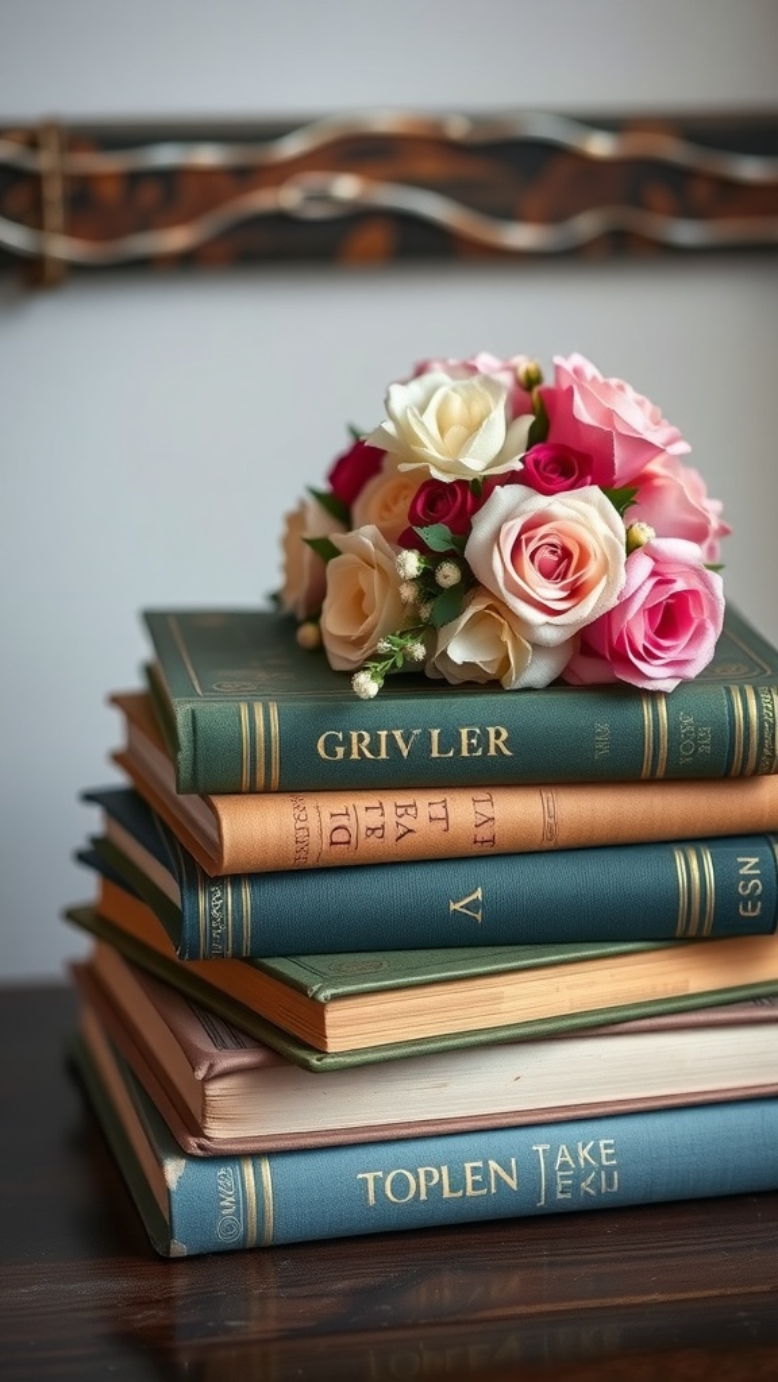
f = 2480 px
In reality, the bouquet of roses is 169mm wide.
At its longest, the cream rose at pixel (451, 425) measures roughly 56mm.
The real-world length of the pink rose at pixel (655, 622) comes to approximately 63mm.
